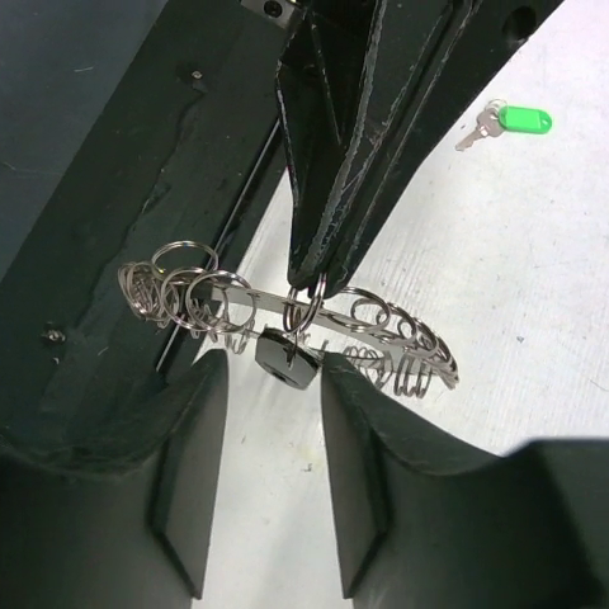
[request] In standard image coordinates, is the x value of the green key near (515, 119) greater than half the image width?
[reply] Yes.
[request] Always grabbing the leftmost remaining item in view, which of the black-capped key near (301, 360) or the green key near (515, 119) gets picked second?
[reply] The green key.
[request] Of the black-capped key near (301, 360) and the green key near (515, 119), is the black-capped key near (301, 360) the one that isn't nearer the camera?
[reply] No.
